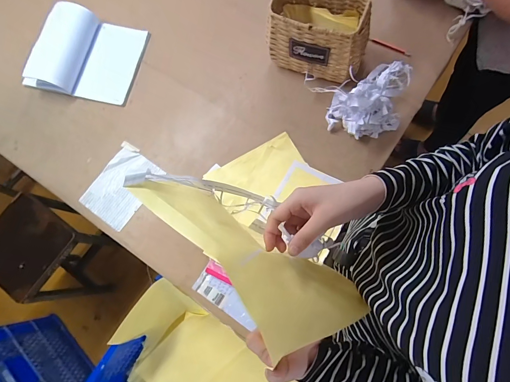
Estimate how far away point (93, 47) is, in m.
0.832
